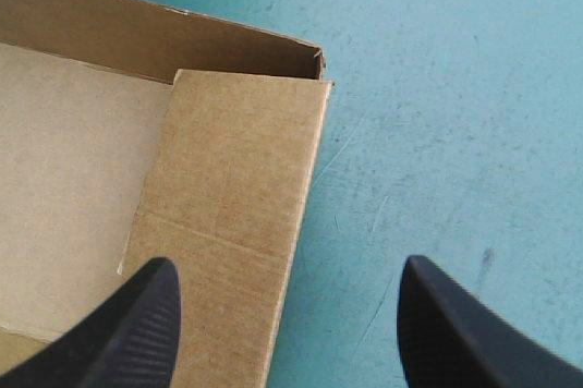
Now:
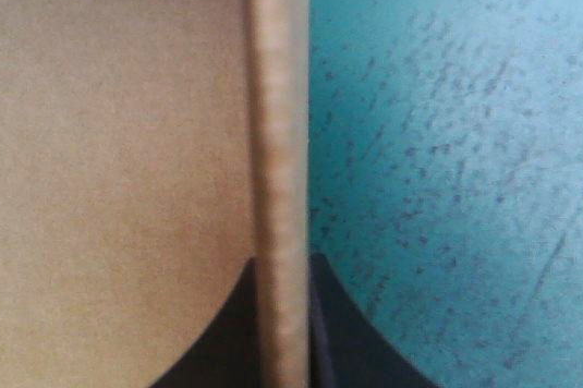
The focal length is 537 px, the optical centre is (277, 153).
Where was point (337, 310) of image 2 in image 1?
on the gripper
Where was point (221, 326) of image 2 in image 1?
on the gripper
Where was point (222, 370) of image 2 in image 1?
on the gripper
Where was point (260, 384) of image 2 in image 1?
on the gripper
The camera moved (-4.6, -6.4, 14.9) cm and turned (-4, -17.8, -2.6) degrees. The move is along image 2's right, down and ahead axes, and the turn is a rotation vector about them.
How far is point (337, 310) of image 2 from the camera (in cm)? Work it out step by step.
In image 1: it moves with the camera, so can't triangulate
Depth ~ 9.3 cm
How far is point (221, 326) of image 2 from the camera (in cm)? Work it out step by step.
In image 1: it moves with the camera, so can't triangulate
Depth ~ 8.9 cm
